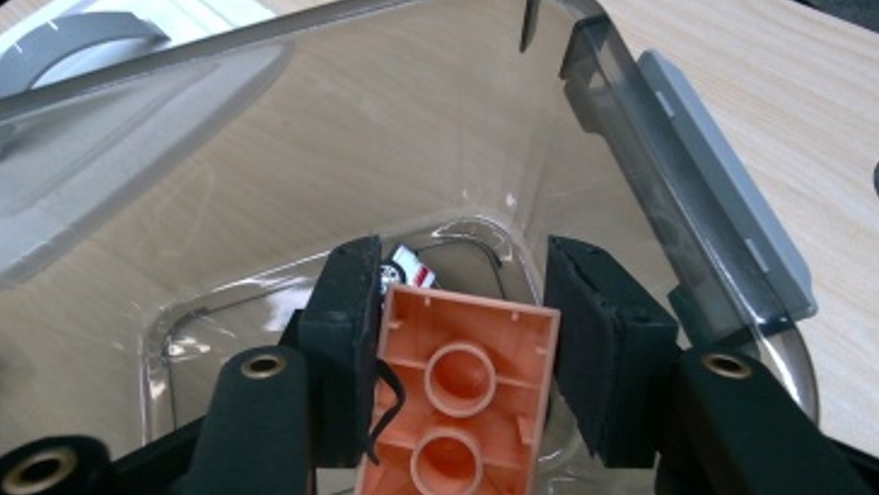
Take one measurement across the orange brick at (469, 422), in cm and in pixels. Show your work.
Real size ≈ 2.5 cm
Edge pixels: (398, 412), (539, 433)
Size in the image = √((539 − 398)² + (433 − 412)²) = 143 px
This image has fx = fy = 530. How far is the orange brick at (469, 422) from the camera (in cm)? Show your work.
Depth = focal length × real size / size in the image = 530 × 2.5 / 143 = 9.3 cm
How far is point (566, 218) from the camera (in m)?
0.204
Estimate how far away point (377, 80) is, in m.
0.193
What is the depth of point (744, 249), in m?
0.119
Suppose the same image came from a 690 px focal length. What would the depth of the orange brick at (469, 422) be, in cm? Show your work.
Depth = focal length × real size / size in the image = 690 × 2.5 / 143 = 12.1 cm
